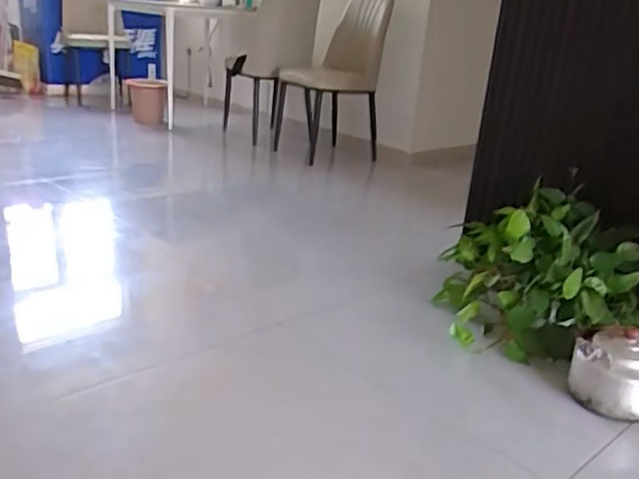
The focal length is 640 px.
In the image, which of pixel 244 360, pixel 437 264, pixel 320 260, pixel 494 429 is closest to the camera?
pixel 494 429

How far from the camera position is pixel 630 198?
1.67m

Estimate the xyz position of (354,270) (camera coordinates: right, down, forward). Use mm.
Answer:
(115, 103, 2072)

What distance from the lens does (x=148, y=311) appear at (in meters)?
1.64

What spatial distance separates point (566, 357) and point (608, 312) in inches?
6.10

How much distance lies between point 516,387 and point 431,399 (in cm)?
21.0

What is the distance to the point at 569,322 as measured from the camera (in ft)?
5.27

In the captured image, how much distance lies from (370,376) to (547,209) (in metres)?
0.69

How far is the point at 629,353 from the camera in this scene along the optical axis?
1.34 metres

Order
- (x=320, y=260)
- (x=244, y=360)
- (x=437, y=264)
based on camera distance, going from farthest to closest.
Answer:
(x=320, y=260) → (x=437, y=264) → (x=244, y=360)

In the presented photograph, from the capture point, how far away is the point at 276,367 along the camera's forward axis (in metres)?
1.47

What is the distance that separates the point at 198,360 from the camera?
1.45 m

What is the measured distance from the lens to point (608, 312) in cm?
156.7

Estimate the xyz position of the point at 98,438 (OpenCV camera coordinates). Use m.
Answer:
(-0.429, 0.386, 1.230)

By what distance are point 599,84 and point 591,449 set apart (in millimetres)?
1114

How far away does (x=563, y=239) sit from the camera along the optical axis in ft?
5.22

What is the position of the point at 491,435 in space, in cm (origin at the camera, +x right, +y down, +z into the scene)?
(35.2, 40.2, 128.8)

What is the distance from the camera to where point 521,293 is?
5.278ft

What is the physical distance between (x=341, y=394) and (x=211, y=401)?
283mm

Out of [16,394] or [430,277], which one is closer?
[16,394]

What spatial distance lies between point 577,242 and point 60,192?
205.8 centimetres

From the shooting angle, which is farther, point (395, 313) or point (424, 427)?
point (395, 313)
